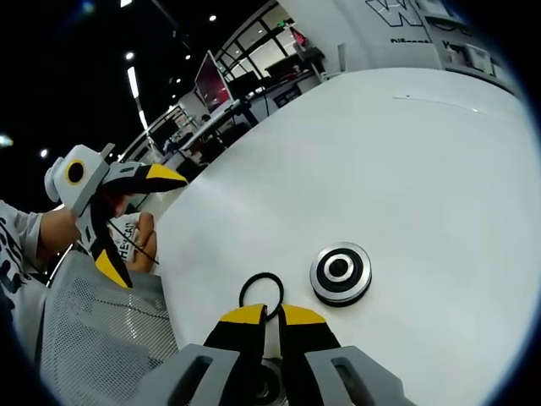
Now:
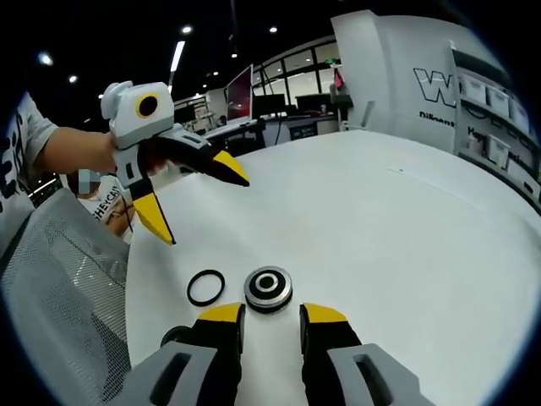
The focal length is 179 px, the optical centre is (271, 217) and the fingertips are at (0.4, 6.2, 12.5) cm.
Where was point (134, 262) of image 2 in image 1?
[171, 291]
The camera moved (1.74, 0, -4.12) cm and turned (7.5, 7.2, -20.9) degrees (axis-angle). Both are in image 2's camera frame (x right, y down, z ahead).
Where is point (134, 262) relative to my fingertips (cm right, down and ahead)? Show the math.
Match in image 1: (171, 291)
Lens distortion: too large to triangulate
Depth ≈ 21.5 cm
Right of the camera ≈ -21.6 cm
Down from the camera ≈ 7.2 cm
From the fingertips = (right, down, depth) − fingertips = (-21.6, 7.2, 21.5) − (0.4, 6.2, 12.5) = (-22.0, 1.0, 9.0) cm
Would the fingertips close on that exact spot? no
